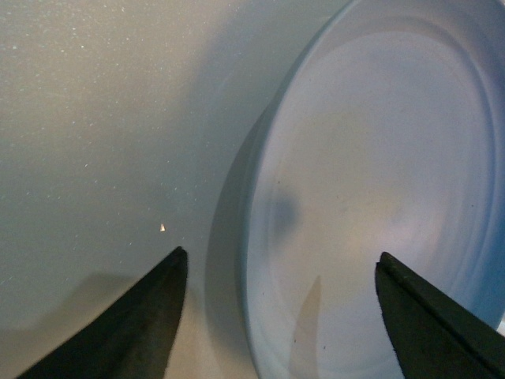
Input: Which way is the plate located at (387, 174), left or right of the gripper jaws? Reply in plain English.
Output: From what I can see, right.
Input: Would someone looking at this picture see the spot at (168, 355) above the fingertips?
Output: No.
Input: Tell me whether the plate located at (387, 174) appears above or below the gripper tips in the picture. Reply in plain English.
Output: In the picture, the plate located at (387, 174) is above the gripper tips.
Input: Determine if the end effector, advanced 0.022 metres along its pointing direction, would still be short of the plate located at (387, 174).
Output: Yes
